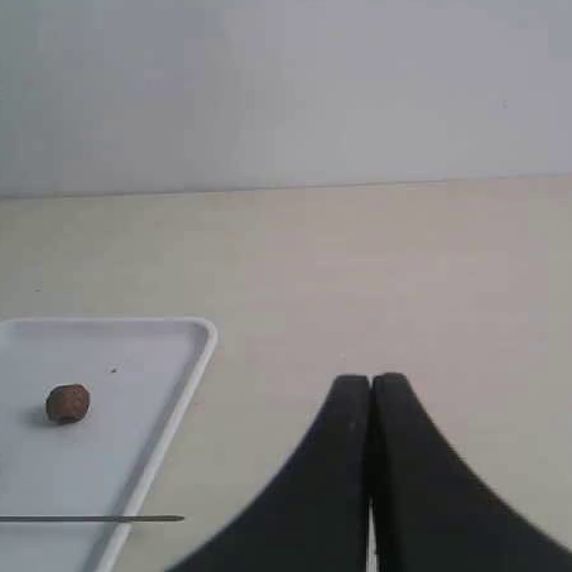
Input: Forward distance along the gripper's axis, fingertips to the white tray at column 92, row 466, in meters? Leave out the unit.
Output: 0.199
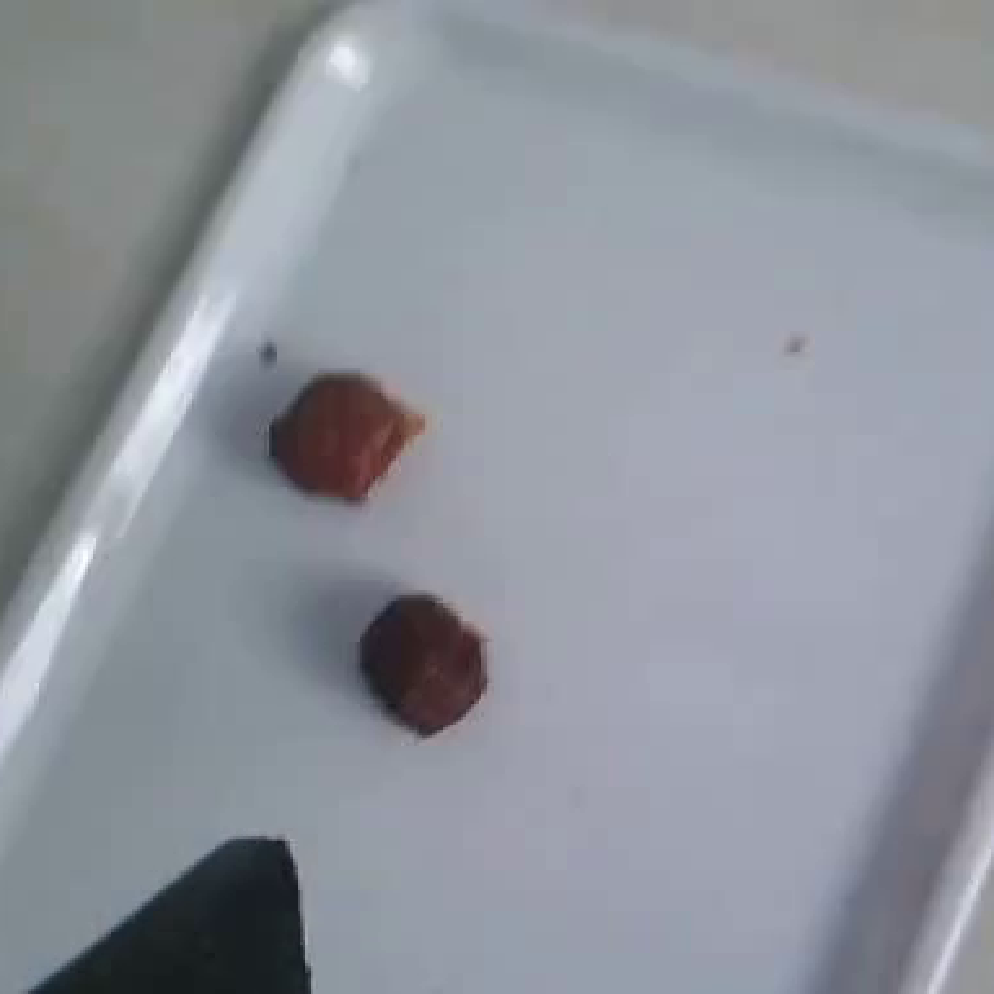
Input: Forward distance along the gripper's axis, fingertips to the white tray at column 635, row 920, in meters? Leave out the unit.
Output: 0.103
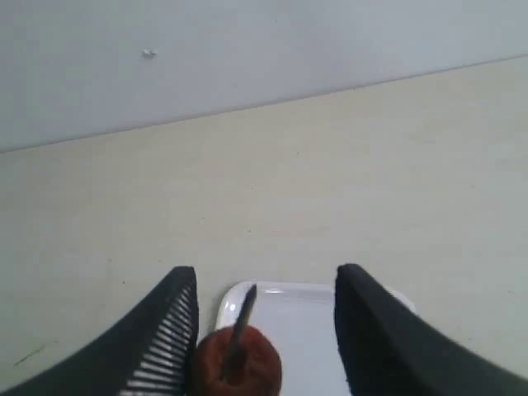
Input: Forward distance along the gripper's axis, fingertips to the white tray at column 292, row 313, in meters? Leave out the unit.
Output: 0.231
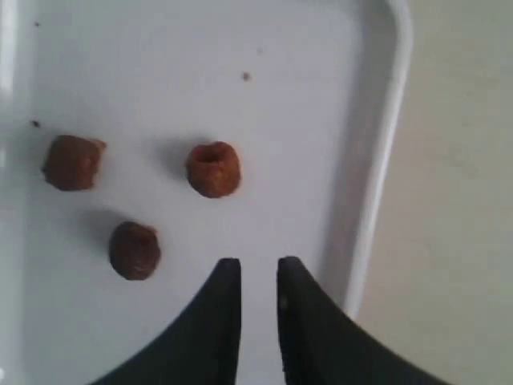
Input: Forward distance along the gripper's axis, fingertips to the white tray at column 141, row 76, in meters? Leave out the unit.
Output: 0.097
